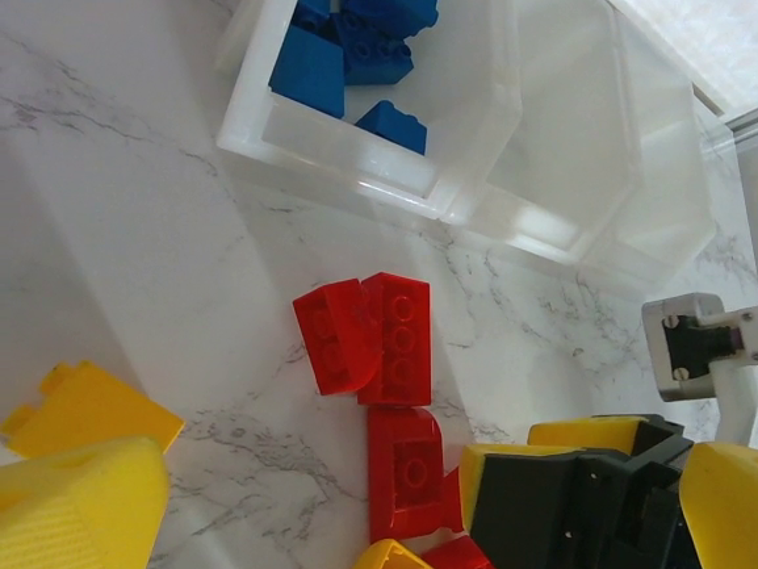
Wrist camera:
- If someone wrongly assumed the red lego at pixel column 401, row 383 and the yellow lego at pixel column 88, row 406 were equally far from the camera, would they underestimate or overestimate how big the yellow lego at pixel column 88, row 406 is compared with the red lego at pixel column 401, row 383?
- overestimate
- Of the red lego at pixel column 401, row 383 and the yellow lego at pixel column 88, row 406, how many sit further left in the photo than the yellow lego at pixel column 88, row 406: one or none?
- none
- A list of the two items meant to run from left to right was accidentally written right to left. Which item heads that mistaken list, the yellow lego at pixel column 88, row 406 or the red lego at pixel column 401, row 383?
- the red lego
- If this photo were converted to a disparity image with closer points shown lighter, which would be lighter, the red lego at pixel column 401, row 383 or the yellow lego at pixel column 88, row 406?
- the yellow lego
